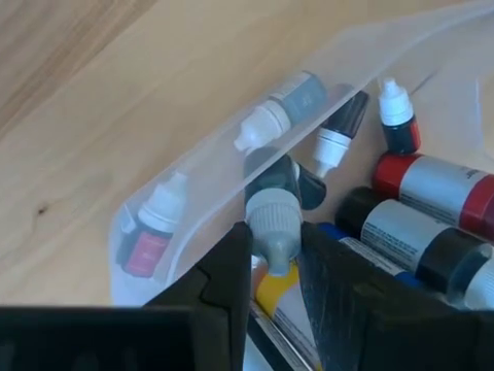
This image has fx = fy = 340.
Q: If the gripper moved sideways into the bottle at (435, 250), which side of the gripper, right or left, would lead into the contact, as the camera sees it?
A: right
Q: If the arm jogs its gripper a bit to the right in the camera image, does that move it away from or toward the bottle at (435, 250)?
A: toward
